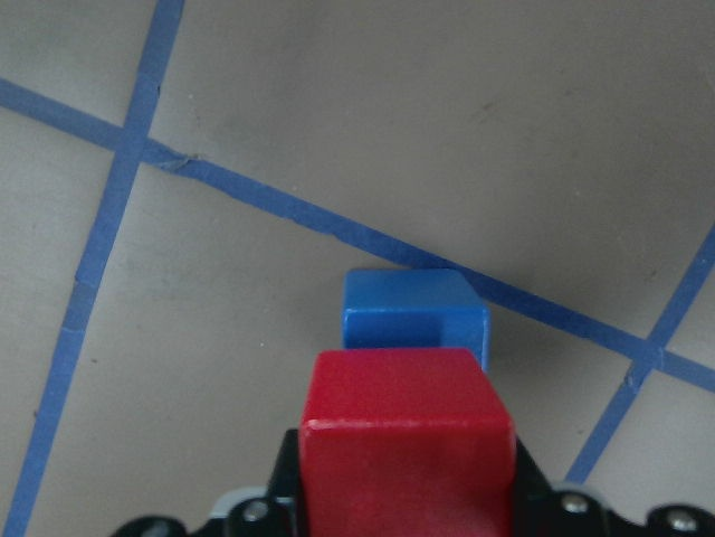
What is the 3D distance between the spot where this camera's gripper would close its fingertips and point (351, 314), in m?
0.048

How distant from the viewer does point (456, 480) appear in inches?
4.77

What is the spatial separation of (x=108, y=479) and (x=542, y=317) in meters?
0.214

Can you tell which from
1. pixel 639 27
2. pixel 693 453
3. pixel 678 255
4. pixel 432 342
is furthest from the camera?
pixel 693 453

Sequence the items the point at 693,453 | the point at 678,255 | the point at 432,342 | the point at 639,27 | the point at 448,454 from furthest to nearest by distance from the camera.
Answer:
1. the point at 693,453
2. the point at 678,255
3. the point at 639,27
4. the point at 432,342
5. the point at 448,454

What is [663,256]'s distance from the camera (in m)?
0.221

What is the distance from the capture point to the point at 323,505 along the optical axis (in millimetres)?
111

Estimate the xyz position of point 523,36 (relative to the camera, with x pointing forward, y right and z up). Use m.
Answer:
(0.197, 0.061, 0.087)

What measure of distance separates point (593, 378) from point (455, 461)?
14.3 cm

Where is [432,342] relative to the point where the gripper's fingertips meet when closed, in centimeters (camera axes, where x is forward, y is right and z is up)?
(1.6, 1.2, 3.4)

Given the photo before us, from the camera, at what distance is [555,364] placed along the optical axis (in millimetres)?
232

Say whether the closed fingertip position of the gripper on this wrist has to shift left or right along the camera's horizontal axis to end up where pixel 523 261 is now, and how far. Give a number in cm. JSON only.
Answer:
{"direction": "right", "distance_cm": 5.7}

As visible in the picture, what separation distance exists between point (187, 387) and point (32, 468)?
8.6cm

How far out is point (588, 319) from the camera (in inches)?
8.94

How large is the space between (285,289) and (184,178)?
61 mm

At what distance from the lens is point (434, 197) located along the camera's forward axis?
21.2cm

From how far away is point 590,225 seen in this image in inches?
8.52

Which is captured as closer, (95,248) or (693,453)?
(95,248)

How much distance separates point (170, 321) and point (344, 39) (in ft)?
0.448

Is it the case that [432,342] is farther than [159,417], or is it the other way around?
[159,417]

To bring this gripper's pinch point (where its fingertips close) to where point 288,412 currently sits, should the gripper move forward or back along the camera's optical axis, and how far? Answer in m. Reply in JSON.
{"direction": "forward", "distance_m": 0.076}

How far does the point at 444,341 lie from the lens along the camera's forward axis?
0.175m

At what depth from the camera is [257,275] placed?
0.718 ft

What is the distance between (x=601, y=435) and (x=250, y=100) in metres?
0.216

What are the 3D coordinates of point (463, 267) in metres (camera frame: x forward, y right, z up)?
(0.220, 0.042, -0.001)

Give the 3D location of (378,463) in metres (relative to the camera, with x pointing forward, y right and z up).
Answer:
(0.118, 0.003, -0.045)

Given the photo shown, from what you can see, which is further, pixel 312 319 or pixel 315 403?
pixel 312 319
